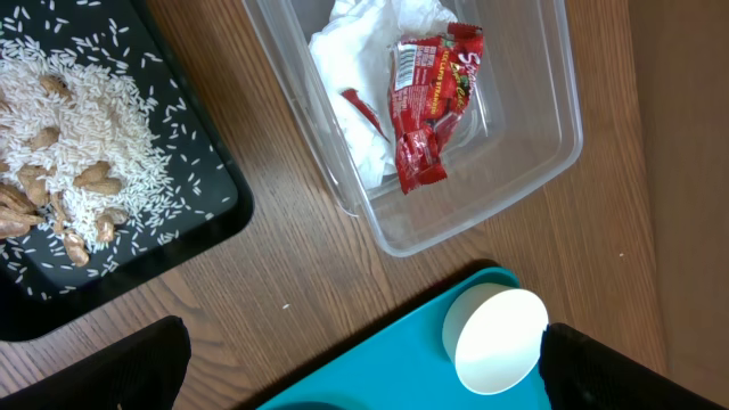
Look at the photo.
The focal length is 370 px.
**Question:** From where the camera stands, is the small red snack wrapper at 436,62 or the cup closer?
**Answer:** Of the small red snack wrapper at 436,62 and the cup, the camera is closer to the small red snack wrapper.

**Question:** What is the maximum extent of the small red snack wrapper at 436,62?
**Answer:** In real life, the small red snack wrapper at 436,62 is about 4.4 inches long.

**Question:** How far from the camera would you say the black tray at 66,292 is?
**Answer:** From the viewpoint of this photo, the black tray at 66,292 is 10.8 inches away.

